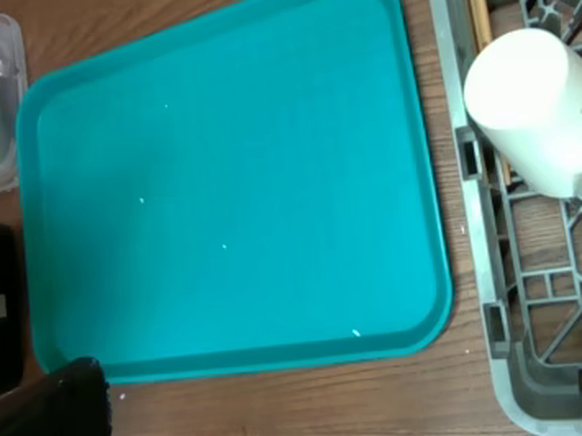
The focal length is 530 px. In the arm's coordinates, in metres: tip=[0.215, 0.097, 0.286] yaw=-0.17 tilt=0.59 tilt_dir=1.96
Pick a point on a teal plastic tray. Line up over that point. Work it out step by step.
Teal plastic tray: pixel (235, 243)
Going straight down, the gripper lands at: (484, 283)
Error right in the image ≈ -0.217 m
Error up in the image ≈ 0.013 m
Image right, in the arm's axes = (cos(yaw), sin(yaw)) = (cos(-0.17), sin(-0.17)) = (0.986, -0.169)
Image up, in the arm's axes = (-sin(yaw), cos(yaw)) = (0.169, 0.986)
Move = error right × image right + error up × image up = -0.217 × (0.986, -0.169) + 0.013 × (0.169, 0.986) = (-0.212, 0.049) m
Goal = tip + move = (0.215, 0.097) + (-0.212, 0.049) = (0.003, 0.146) m
Length of the move = √((-0.212)² + 0.049²) = 0.218 m
Lined up already (within 0.02 m)? 0.218 ≥ 0.02, so no
